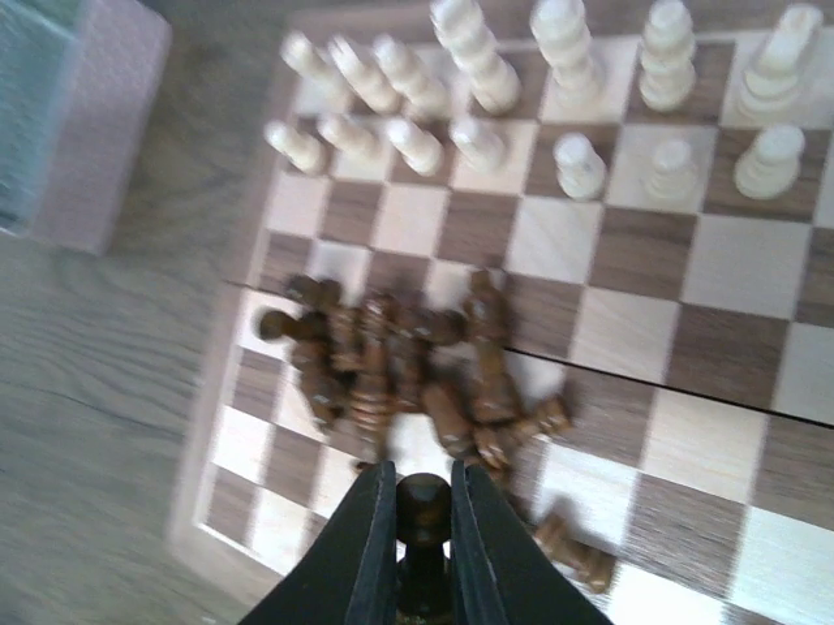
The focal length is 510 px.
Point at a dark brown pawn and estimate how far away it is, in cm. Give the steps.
Position in the image: (592, 565)
Edge pixels: (540, 526), (610, 580)
Apparent size = √((610 − 540)² + (580 − 526)²) = 88 px
Physical size ≈ 3.0 cm
Distance = focal length × physical size / apparent size = 510 × 3.0 / 88 = 17.4 cm
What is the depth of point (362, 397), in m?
0.196
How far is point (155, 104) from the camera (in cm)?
34.4
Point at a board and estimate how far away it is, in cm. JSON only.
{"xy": [682, 319], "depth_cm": 16.5}
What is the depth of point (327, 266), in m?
0.231
